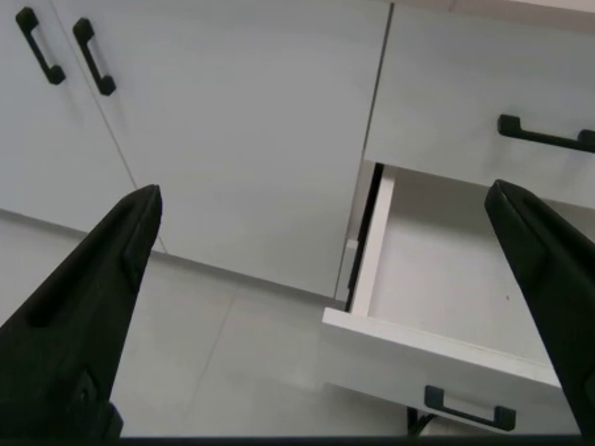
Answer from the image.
Judging by eye, point (x=261, y=282) is 40.7 in from the camera.
From the open white drawer located at (x=456, y=291) to point (x=28, y=237) it is 40.9 in.
Seen from the camera, the open white drawer located at (x=456, y=291) lies at a depth of 25.1 in.
Relative to the camera, point (x=29, y=136) sits at a depth of 28.3 in.
The Euclidean distance from point (x=261, y=282) to point (x=29, y=136) measures 22.2 in.
